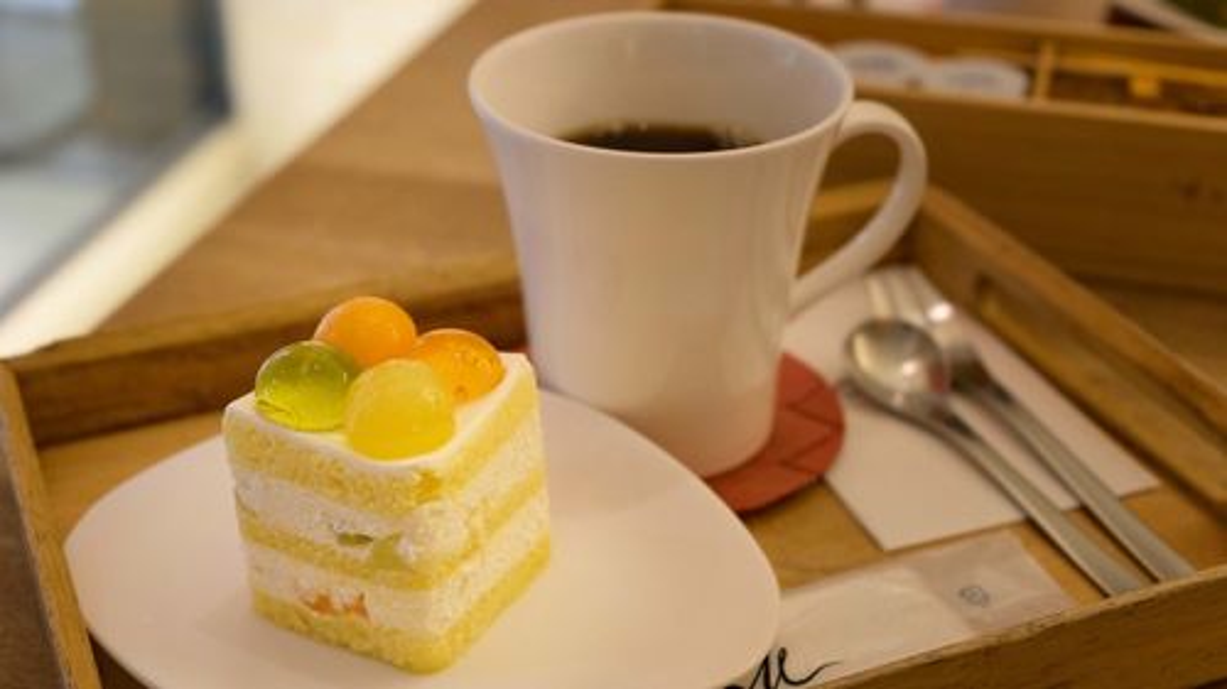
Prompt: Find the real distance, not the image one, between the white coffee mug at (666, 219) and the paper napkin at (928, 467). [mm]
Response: 94 millimeters

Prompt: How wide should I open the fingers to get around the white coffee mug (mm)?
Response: 92 millimeters

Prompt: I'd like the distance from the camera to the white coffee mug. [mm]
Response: 440 millimeters

